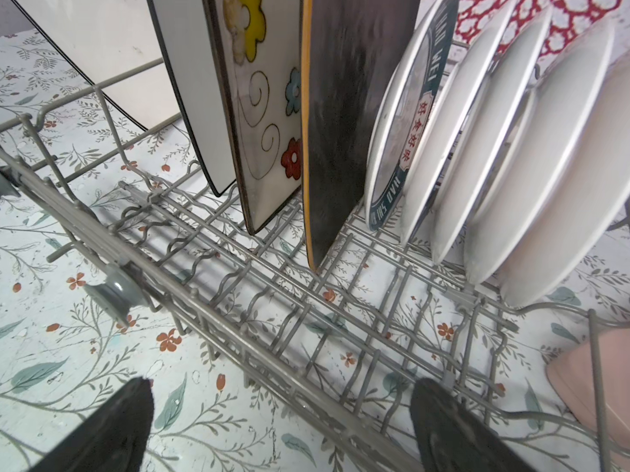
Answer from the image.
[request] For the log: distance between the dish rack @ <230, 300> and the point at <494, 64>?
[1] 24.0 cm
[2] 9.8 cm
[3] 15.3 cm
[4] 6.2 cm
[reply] 1
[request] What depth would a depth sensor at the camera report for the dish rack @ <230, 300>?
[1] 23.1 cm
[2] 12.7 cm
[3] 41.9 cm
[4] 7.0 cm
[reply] 1
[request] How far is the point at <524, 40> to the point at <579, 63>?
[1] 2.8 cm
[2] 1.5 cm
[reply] 1
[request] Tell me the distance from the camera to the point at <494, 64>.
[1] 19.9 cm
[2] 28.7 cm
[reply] 1
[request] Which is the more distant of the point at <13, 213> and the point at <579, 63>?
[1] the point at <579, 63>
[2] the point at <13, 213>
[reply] 2
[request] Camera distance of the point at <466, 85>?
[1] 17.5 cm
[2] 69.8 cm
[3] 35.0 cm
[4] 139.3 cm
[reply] 1
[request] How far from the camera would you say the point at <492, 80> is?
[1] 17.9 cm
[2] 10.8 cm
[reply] 1
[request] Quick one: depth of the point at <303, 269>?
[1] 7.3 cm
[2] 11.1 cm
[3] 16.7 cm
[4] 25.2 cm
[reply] 4
